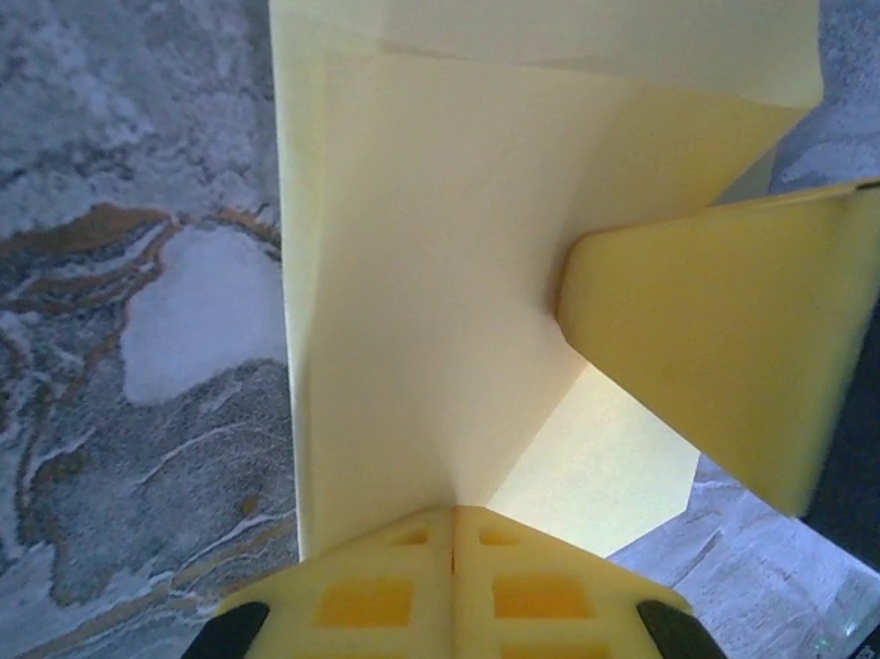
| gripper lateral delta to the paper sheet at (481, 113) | right 0.4 centimetres |
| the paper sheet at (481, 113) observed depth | 7.0 centimetres |
